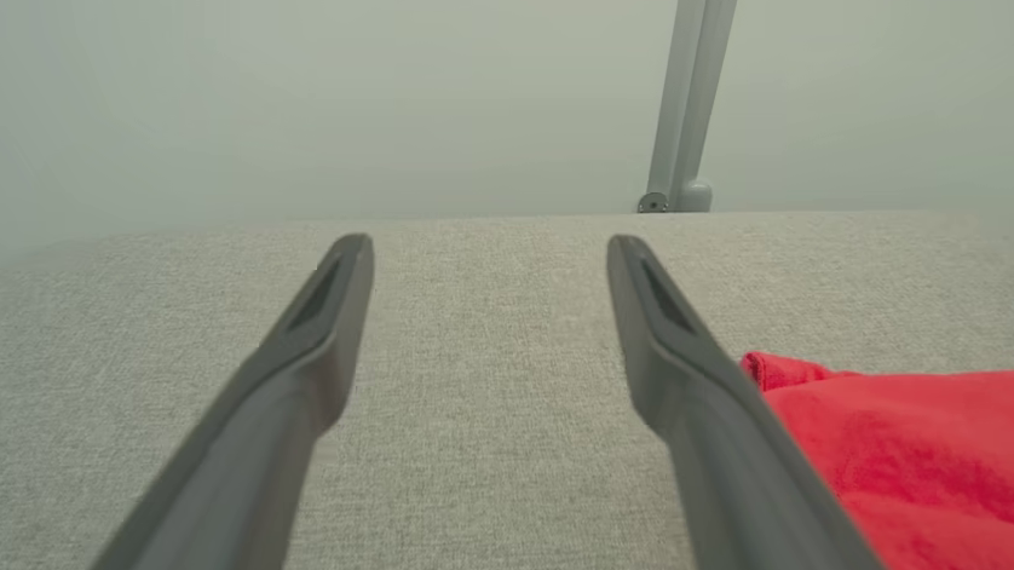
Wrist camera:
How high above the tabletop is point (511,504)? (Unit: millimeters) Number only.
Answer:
0
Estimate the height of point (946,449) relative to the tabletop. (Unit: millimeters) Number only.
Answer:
37
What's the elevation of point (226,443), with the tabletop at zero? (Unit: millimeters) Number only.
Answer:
139
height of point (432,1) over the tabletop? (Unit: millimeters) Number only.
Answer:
86
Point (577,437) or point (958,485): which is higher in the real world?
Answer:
point (958,485)
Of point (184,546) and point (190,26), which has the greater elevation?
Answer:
point (184,546)
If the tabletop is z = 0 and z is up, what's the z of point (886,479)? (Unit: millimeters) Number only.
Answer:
29
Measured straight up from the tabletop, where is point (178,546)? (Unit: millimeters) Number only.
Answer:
138
